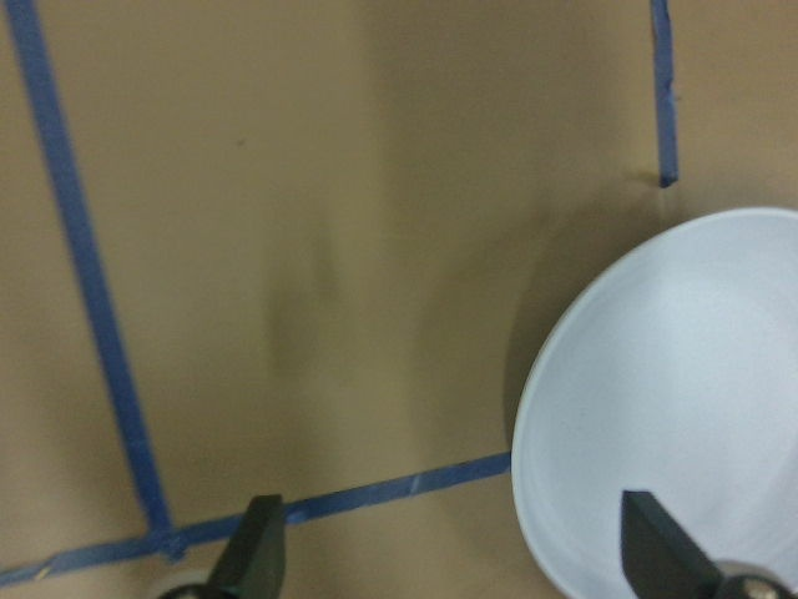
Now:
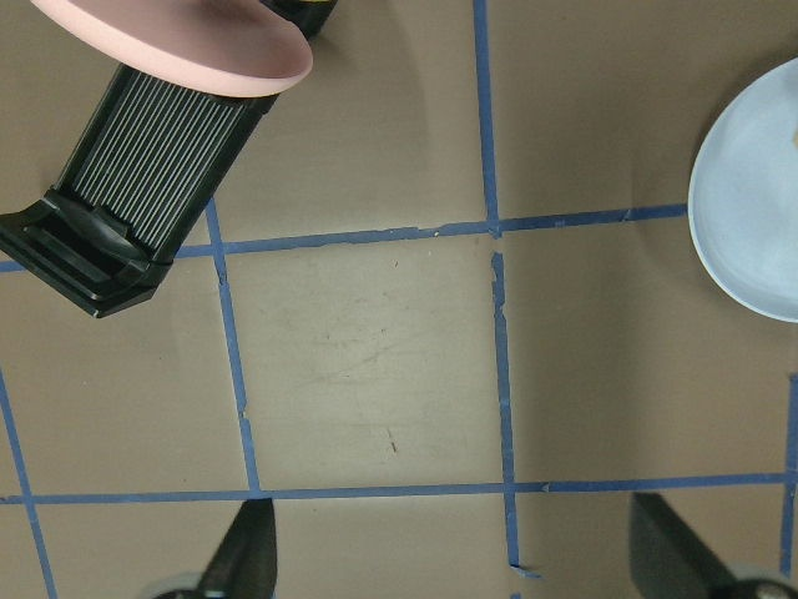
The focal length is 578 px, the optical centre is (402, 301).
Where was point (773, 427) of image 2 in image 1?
out of view
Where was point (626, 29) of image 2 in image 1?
[379, 170]
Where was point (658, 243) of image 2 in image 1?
[470, 524]
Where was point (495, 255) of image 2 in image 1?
[176, 591]
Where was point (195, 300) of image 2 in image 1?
out of view
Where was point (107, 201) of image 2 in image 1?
out of view
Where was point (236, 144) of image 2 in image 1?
out of view
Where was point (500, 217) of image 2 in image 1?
[179, 522]
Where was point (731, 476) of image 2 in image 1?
out of view
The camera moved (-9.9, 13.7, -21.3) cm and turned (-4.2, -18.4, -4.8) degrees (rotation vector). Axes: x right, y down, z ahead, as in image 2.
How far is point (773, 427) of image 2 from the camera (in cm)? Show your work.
In image 1: out of view, so can't triangulate
Depth by eye ≈ 49.0 cm
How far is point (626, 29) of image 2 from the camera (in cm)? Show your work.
In image 1: (379, 170)
Lens distortion: small
Corrected for the turn = (379, 170) rotated by (4.2, 18.4, 4.8) degrees = (584, 124)
Shift in y = 124 − 29 = 95 px
Pixels from centre = 124 − 301 = -177 px
Depth = (focal length × move down − pixels from centre × move ahead) ÷ shift = (578 × 13.7 − (-177) × (-21.3)) ÷ 95 = (7918.6 − 3770.1) ÷ 95 = 4148.5 ÷ 95 = 43.7 cm
